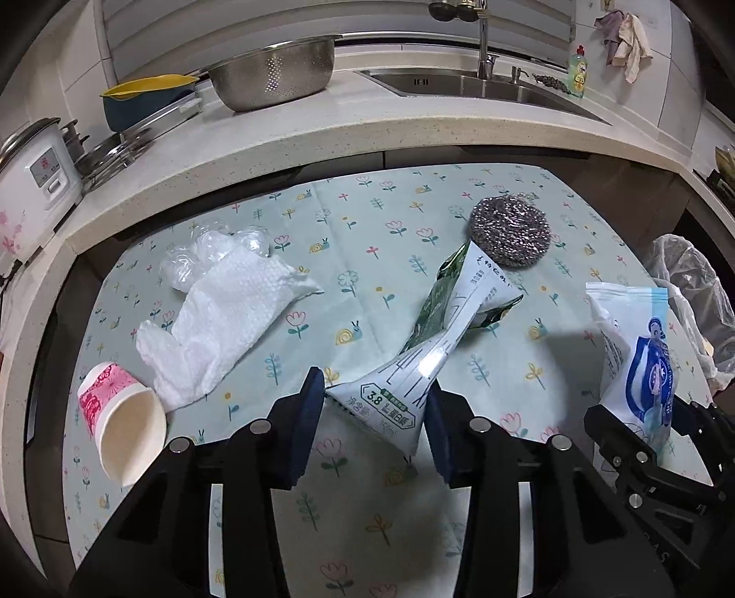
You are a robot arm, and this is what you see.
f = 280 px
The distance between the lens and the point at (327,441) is 149 millimeters.
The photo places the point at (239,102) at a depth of 368 millimeters.
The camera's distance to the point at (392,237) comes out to 250 millimeters.
